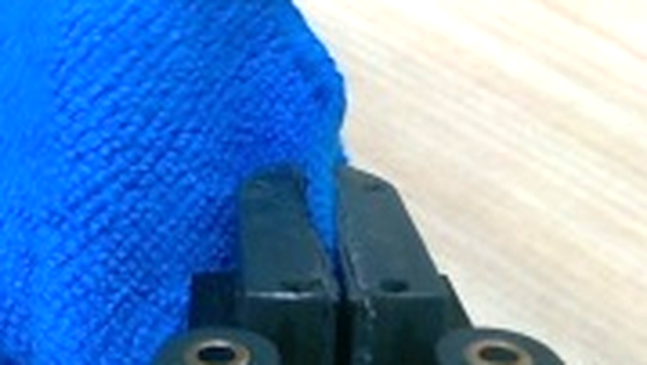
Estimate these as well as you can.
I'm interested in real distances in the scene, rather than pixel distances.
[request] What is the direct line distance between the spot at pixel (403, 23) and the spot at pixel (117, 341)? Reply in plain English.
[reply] The distance separating the spot at pixel (403, 23) and the spot at pixel (117, 341) is roughly 4.1 in.
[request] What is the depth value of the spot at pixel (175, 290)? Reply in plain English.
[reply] The depth of the spot at pixel (175, 290) is 3.8 in.
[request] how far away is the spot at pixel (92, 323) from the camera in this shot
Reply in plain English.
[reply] The z-distance from the camera to the spot at pixel (92, 323) is 3.7 in.
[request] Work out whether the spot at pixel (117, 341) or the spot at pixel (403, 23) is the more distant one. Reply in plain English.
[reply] Comparing the spot at pixel (403, 23) and the spot at pixel (117, 341), the more distant object is the spot at pixel (403, 23).
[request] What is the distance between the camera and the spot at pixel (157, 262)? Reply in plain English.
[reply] Measured from the camera, the spot at pixel (157, 262) is 3.8 in away.
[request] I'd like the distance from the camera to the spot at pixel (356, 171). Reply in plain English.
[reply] The spot at pixel (356, 171) sits 4.4 in from the camera.
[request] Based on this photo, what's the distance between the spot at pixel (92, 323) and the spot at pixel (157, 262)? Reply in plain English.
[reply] A straight line from the spot at pixel (92, 323) to the spot at pixel (157, 262) would be 0.4 in long.
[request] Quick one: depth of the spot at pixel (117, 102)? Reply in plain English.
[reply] The camera depth at the spot at pixel (117, 102) is 3.8 in.
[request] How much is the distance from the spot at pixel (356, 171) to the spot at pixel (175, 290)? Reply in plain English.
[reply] The spot at pixel (356, 171) and the spot at pixel (175, 290) sit about 1.2 in from each other.
